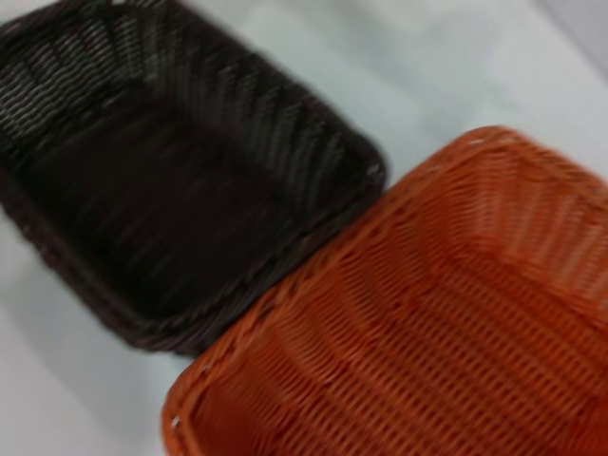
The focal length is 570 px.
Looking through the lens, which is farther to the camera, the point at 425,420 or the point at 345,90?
the point at 345,90

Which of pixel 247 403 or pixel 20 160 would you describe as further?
pixel 20 160

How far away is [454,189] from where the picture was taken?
1.266ft

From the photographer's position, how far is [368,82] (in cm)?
51.8

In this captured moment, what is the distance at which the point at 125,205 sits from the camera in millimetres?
456

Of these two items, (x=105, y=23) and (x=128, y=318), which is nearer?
(x=128, y=318)

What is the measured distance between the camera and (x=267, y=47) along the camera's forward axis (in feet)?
1.77

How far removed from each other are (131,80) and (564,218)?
363 millimetres

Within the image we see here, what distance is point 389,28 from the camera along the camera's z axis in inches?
21.69

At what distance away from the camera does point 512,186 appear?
387 millimetres

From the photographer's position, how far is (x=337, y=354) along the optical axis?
0.37 m

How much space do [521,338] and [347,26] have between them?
0.33m

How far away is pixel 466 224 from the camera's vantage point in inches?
16.31

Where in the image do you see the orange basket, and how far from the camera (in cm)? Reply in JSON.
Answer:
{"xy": [427, 332], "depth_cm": 38.6}

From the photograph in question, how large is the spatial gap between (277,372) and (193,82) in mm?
253

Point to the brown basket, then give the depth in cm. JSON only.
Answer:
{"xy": [162, 199], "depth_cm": 46.0}

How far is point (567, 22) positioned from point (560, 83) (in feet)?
0.26

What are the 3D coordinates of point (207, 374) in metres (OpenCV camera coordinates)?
(-0.054, 0.076, 0.304)

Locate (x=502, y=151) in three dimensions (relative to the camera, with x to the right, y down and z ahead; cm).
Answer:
(12.5, -5.1, 37.7)
